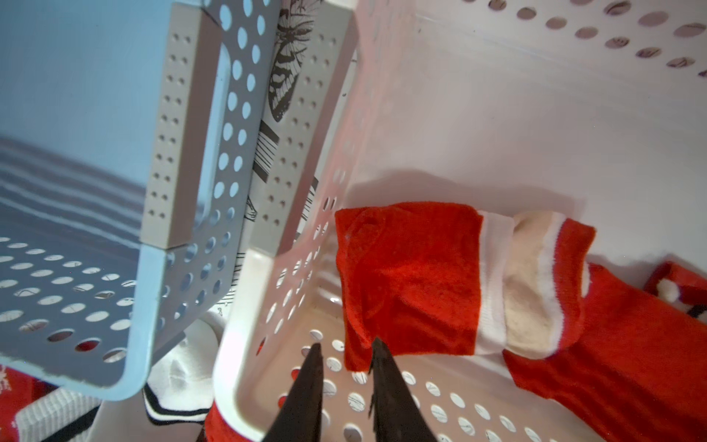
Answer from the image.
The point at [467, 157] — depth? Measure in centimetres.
15.2 centimetres
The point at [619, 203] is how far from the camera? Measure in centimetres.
14.4 centimetres
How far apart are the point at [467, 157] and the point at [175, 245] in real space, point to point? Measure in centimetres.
15.7 centimetres
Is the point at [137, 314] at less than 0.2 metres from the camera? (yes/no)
yes
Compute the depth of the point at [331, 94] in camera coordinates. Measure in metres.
0.083 metres
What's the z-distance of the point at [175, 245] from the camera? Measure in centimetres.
9.5 centimetres
